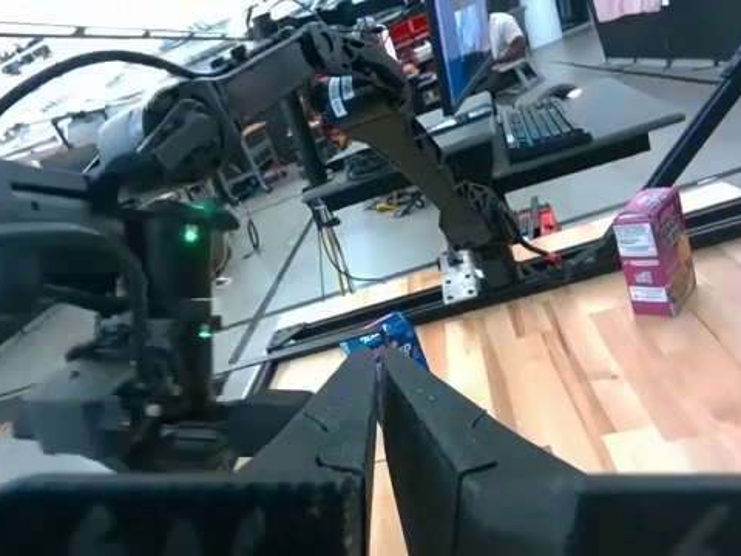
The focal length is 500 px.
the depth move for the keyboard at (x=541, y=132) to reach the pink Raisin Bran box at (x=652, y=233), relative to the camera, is closer
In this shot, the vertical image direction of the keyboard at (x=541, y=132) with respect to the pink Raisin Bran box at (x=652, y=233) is up.
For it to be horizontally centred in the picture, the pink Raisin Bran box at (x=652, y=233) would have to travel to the left.
